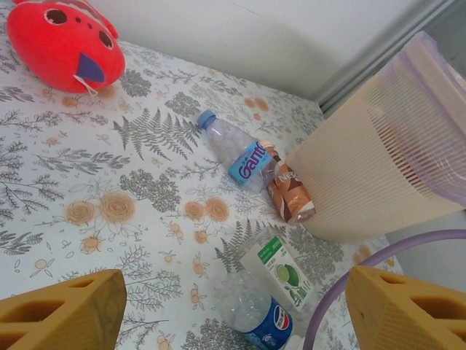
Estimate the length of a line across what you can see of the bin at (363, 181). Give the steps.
Actual span: about 22.8 cm
Edges: (343, 105), (445, 214)
Span in the image = sqrt((445 - 343)^2 + (214 - 105)^2) = 149 px
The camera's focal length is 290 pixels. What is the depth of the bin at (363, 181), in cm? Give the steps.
Depth = focal length * actual span / span in the image = 290 * 22.8 / 149 = 44.4 cm
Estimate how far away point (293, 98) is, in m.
0.782
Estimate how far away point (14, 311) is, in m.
0.068
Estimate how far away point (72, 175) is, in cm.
33.8
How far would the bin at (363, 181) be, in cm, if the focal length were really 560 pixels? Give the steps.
Depth = focal length * actual span / span in the image = 560 * 22.8 / 149 = 85.7 cm
